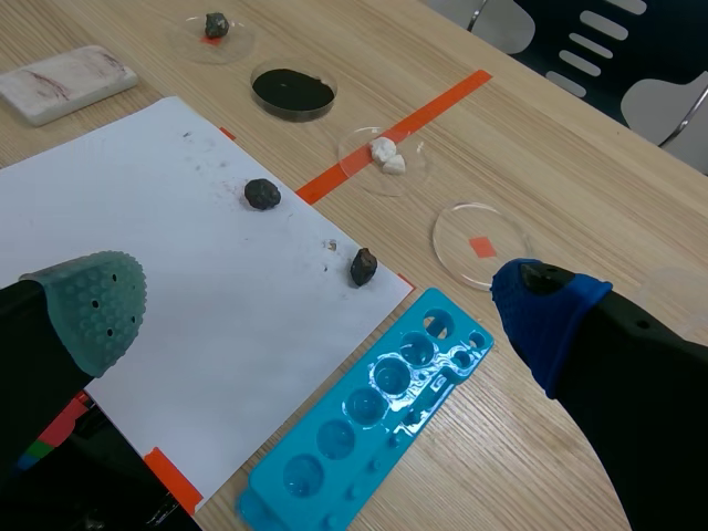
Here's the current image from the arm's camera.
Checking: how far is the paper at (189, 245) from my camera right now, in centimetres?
About 33.5 centimetres
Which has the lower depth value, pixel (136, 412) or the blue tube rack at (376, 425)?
The blue tube rack at (376, 425)
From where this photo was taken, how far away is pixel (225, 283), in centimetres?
About 32.3 centimetres
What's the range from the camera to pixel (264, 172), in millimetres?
About 388 millimetres
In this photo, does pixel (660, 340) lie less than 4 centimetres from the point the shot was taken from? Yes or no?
No
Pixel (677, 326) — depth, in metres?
About 0.381 metres
